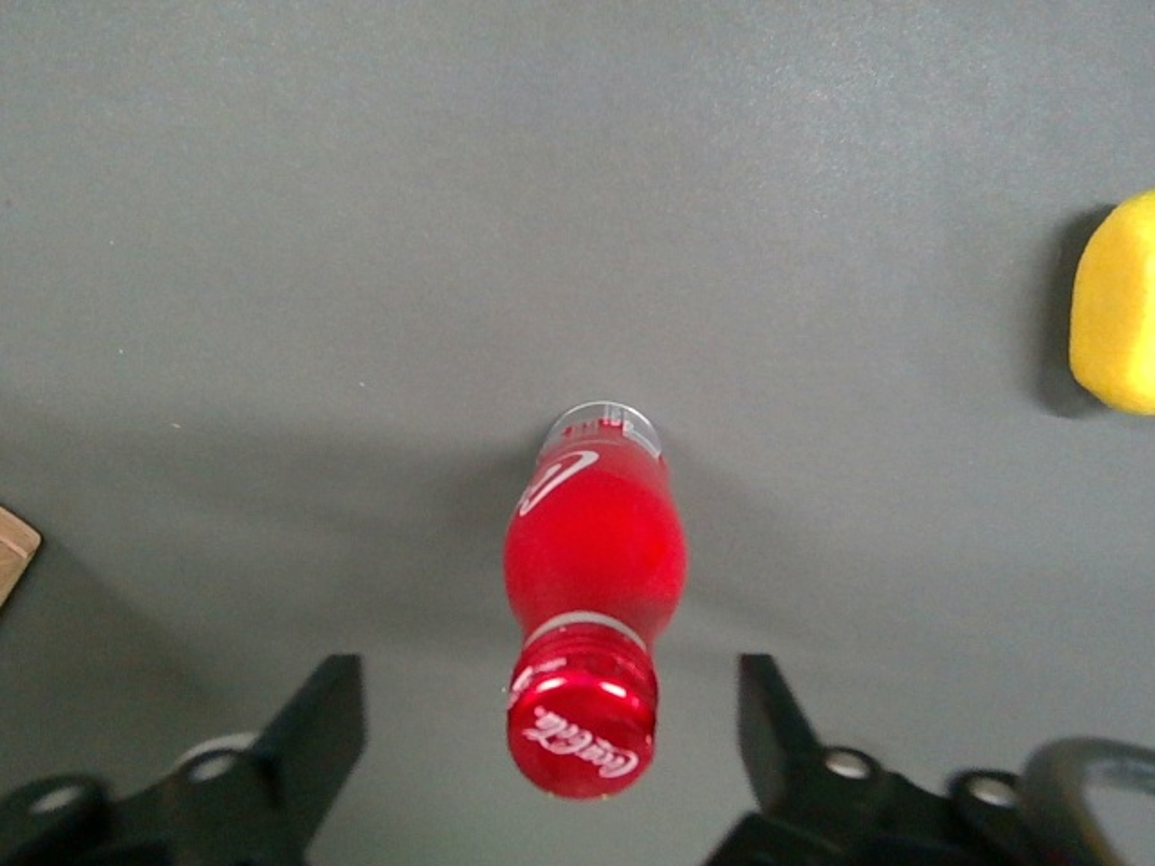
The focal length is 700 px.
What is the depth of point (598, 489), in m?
0.19
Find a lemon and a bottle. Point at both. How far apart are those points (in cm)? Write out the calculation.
Lemon: pixel (1112, 305), depth: about 24.9 cm
Bottle: pixel (596, 545), depth: about 16.5 cm
Gap in the image plane: about 20.2 cm
Depth gap = 24.9 - 16.5 = 8.4 cm
Total distance = sqrt(gap in the image plane^2 + depth gap^2) = sqrt(20.2^2 + 8.4^2) = 21.9 cm
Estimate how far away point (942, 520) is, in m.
0.30
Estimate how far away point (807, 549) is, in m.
0.31
